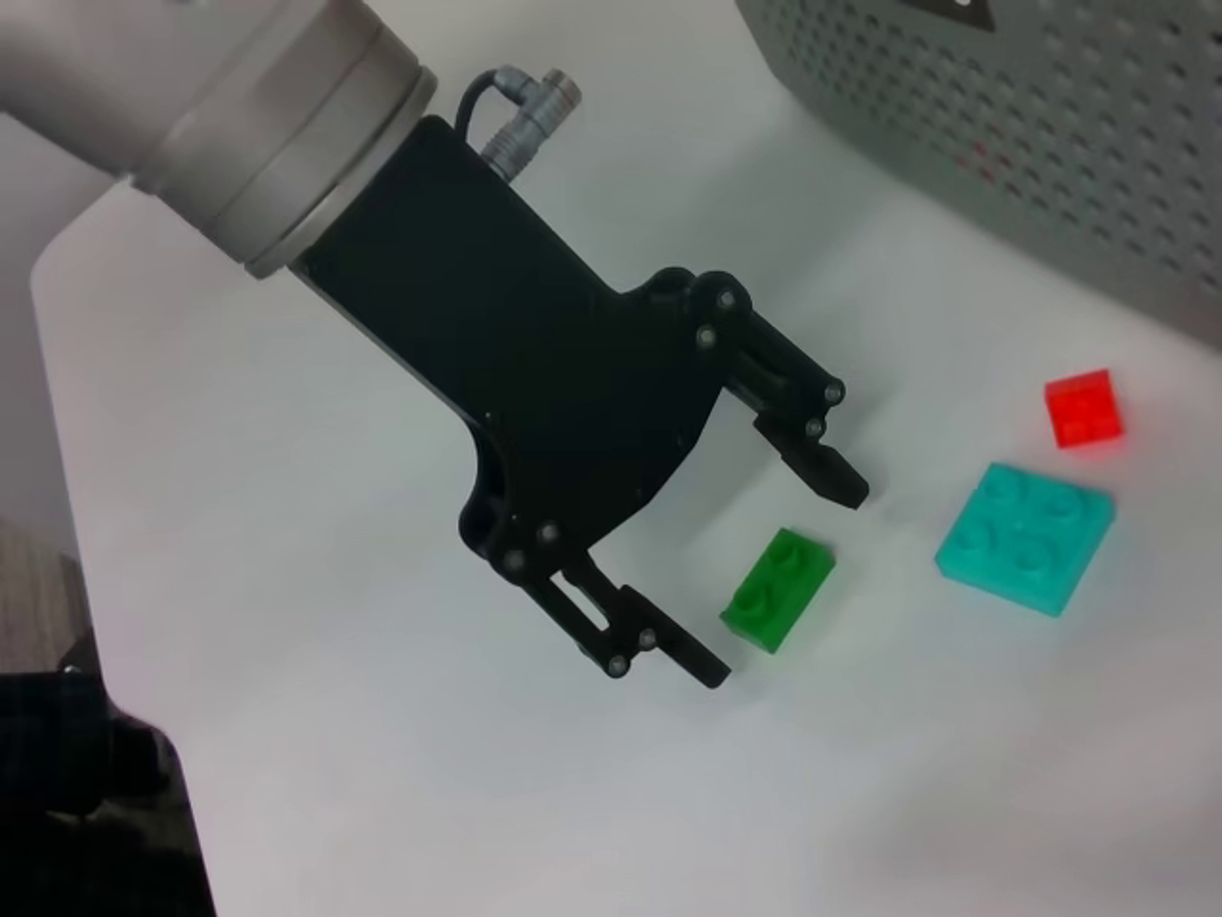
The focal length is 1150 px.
<question>Before I go further, how long is the small green block at 779,583? Round it. Say it as you would aloud.</question>
<answer>three centimetres</answer>
<question>Would a 3 centimetres slot accommodate the small green block at 779,583 widthwise?</question>
<answer>yes</answer>
